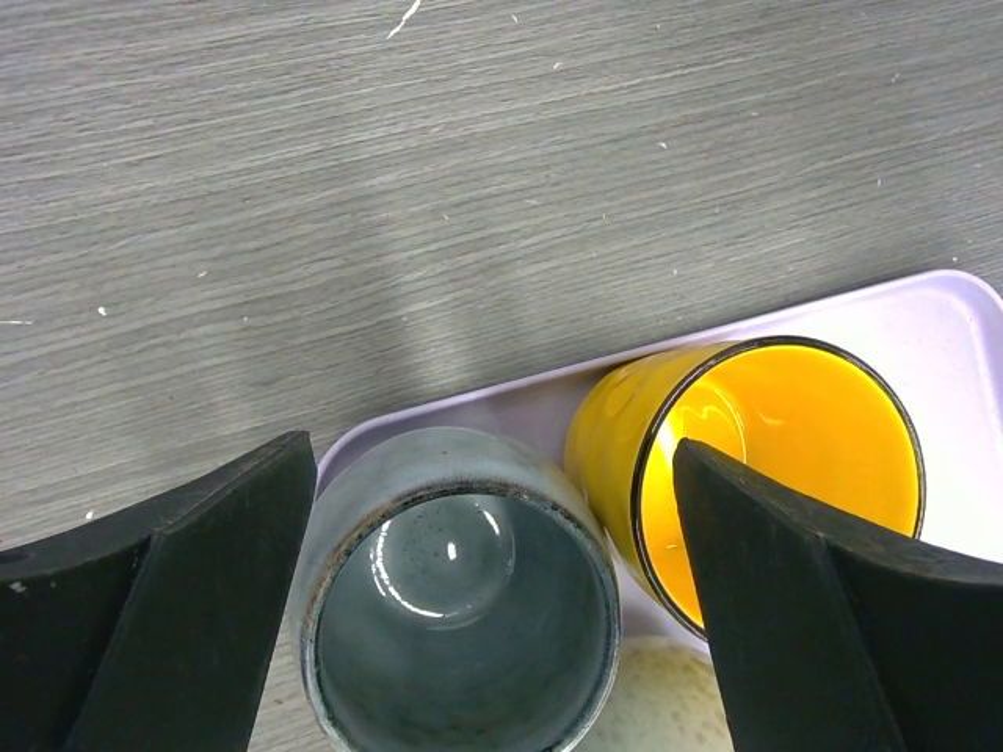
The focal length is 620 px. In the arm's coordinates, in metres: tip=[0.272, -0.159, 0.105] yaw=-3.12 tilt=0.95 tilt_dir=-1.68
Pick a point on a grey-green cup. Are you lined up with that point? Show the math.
Grey-green cup: at (455, 602)
Going straight down, the gripper lands at: (482, 444)
Error right in the image ≈ 0.001 m
Error up in the image ≈ -0.062 m
Image right, in the arm's axes = (cos(yaw), sin(yaw)) = (cos(-3.12), sin(-3.12)) = (-1.000, -0.022)
Image up, in the arm's axes = (-sin(yaw), cos(yaw)) = (0.022, -1.000)
Move = error right * image right + error up * image up = 0.001 * (-1.000, -0.022) + (-0.062) * (0.022, -1.000) = (-0.002, 0.062) m
Goal = tip + move = (0.272, -0.159) + (-0.002, 0.062) = (0.270, -0.097) m
Distance to move = sqrt((-0.002)^2 + 0.062^2) = 0.062 m
Lined up (within 0.02 m)? 0.062 >= 0.02, so no
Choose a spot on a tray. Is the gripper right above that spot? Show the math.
Tray: at (928, 329)
Going straight down, the gripper lands at: (482, 444)
Error right in the image ≈ 0.210 m
Error up in the image ≈ 0.046 m
Image right, in the arm's axes = (cos(yaw), sin(yaw)) = (cos(-3.12), sin(-3.12)) = (-1.000, -0.022)
Image up, in the arm's axes = (-sin(yaw), cos(yaw)) = (0.022, -1.000)
Move = error right * image right + error up * image up = 0.210 * (-1.000, -0.022) + 0.046 * (0.022, -1.000) = (-0.209, -0.051) m
Goal = tip + move = (0.272, -0.159) + (-0.209, -0.051) = (0.063, -0.210) m
Distance to move = sqrt((-0.209)^2 + (-0.051)^2) = 0.215 m
Lined up (within 0.02 m)? 0.215 >= 0.02, so no
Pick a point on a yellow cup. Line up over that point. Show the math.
Yellow cup: at (792, 406)
Going straight down, the gripper lands at: (482, 444)
Error right in the image ≈ 0.108 m
Error up in the image ≈ 0.011 m
Image right, in the arm's axes = (cos(yaw), sin(yaw)) = (cos(-3.12), sin(-3.12)) = (-1.000, -0.022)
Image up, in the arm's axes = (-sin(yaw), cos(yaw)) = (0.022, -1.000)
Move = error right * image right + error up * image up = 0.108 * (-1.000, -0.022) + 0.011 * (0.022, -1.000) = (-0.108, -0.013) m
Goal = tip + move = (0.272, -0.159) + (-0.108, -0.013) = (0.164, -0.172) m
Distance to move = sqrt((-0.108)^2 + (-0.013)^2) = 0.109 m
Already lined up (within 0.02 m)? 0.109 >= 0.02, so no
